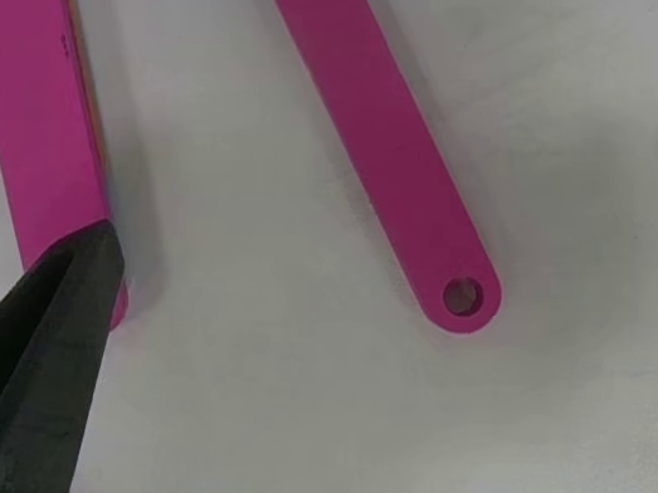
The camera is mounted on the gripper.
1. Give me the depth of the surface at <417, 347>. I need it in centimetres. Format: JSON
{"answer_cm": 18.7}
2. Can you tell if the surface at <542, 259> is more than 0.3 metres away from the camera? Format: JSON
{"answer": false}
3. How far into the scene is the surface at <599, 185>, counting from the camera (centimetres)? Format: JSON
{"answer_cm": 18.6}
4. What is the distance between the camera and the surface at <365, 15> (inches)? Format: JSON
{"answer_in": 7.1}
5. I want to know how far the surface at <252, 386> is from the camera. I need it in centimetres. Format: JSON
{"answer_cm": 18.8}
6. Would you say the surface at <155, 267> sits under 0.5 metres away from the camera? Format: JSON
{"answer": true}
